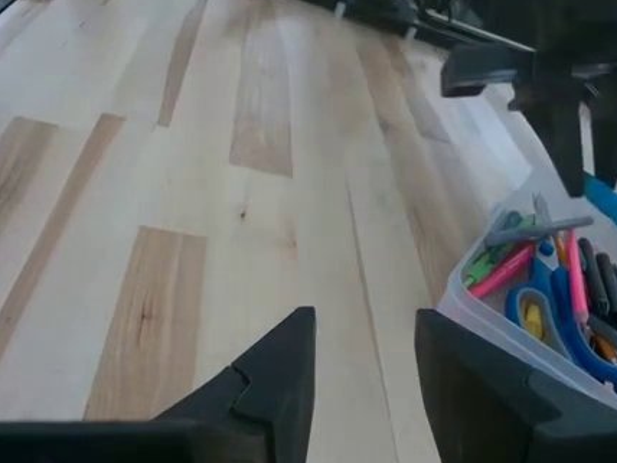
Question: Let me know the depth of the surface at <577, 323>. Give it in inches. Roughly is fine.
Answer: 11 inches.

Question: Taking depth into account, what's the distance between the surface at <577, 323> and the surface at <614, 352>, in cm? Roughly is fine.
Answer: 3 centimeters.

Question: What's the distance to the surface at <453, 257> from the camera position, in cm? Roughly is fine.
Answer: 33 centimeters.

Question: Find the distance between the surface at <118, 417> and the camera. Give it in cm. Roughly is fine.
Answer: 18 centimeters.

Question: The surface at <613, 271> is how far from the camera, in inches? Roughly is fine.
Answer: 14 inches.

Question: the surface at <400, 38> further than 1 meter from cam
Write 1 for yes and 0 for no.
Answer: 0

